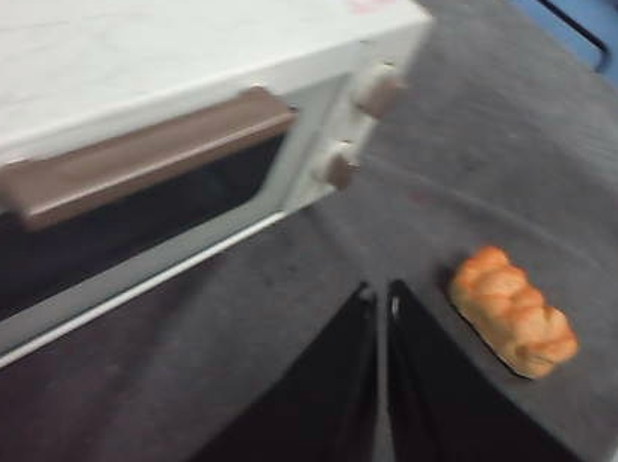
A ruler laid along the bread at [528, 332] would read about 10.3 centimeters.
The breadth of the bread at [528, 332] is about 5.6 centimeters.
